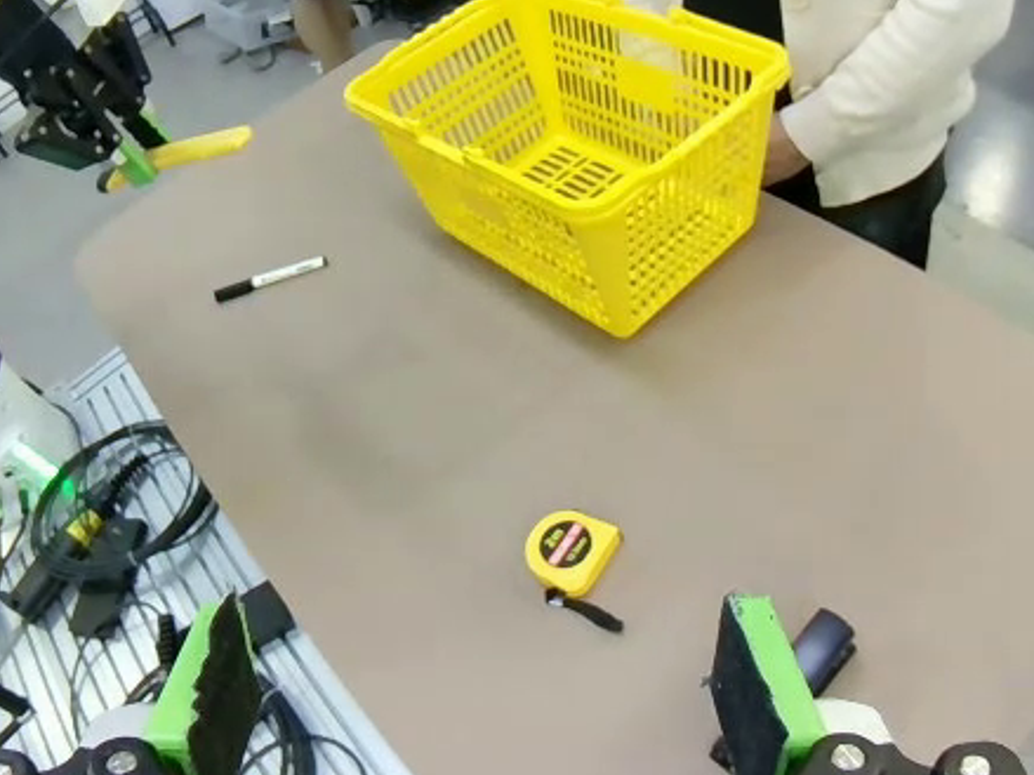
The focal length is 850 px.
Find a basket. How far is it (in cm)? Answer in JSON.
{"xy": [592, 140], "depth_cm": 91.4}
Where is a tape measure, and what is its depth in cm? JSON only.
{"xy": [571, 547], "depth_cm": 60.5}
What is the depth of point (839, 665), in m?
0.474
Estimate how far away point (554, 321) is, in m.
0.781
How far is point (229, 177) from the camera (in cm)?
112.0
